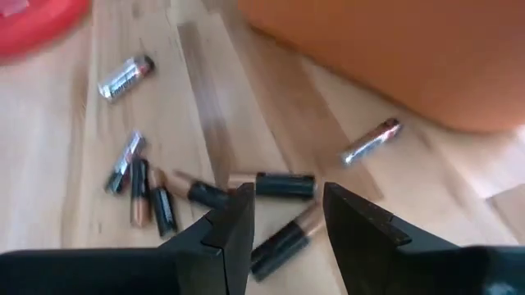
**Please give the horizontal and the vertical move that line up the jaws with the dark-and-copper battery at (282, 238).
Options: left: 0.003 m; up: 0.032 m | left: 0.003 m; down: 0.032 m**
left: 0.003 m; down: 0.032 m

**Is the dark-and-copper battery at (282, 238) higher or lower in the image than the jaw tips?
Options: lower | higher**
lower

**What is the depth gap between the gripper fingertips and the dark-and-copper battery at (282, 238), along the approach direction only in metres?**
0.012 m

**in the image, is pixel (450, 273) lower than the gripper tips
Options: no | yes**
yes

